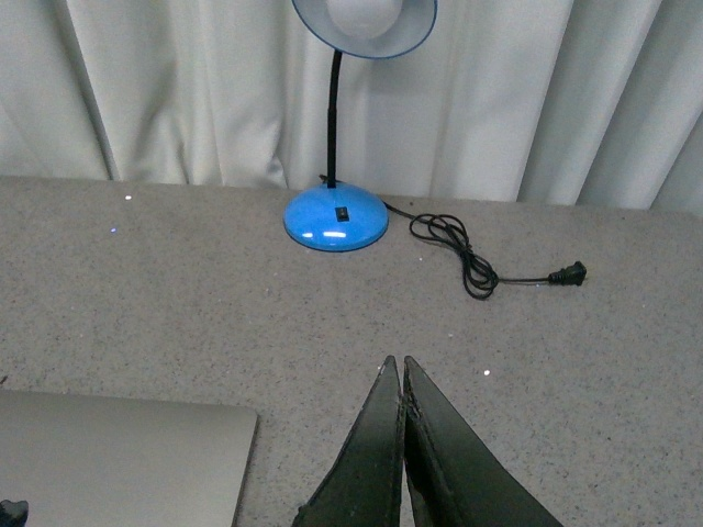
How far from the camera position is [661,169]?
1.973 feet

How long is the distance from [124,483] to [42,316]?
0.752 feet

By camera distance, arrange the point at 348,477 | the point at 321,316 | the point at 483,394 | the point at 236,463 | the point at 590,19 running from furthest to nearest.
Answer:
the point at 590,19
the point at 321,316
the point at 483,394
the point at 236,463
the point at 348,477

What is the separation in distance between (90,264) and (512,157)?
21.82 inches

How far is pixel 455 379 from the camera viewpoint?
1.324ft

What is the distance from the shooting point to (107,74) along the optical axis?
21.33 inches

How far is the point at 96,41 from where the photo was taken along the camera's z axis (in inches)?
20.28

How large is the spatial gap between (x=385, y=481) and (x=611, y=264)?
22.30 inches

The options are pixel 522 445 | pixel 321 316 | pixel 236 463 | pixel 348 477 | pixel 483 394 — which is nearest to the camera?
pixel 348 477

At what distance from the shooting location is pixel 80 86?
578 mm

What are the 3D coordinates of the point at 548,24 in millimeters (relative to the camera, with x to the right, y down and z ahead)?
(222, -276, 488)

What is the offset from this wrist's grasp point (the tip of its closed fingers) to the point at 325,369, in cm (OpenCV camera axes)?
(-3.2, 7.1, 30.8)

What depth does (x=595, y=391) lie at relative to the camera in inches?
15.65

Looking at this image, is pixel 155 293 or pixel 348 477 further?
pixel 155 293

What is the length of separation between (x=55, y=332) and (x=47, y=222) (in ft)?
0.70

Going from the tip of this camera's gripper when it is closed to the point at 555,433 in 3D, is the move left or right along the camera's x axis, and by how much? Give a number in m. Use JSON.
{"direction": "right", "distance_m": 0.164}

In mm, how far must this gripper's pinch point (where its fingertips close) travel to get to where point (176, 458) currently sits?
302

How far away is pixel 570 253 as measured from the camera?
1.797ft

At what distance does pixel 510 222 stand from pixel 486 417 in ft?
1.01

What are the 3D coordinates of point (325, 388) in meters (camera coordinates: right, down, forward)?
(-0.023, 0.107, 0.393)

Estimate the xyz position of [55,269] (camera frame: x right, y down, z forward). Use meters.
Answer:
(-0.346, 0.001, 0.506)

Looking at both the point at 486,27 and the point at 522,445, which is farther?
the point at 486,27

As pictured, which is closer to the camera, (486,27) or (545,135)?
(486,27)

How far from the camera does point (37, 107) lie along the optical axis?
57.0cm

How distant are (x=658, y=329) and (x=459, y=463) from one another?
1.625 feet

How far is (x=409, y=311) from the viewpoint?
467 mm

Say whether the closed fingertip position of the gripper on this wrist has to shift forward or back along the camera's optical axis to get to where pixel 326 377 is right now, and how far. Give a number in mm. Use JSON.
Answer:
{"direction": "forward", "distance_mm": 302}
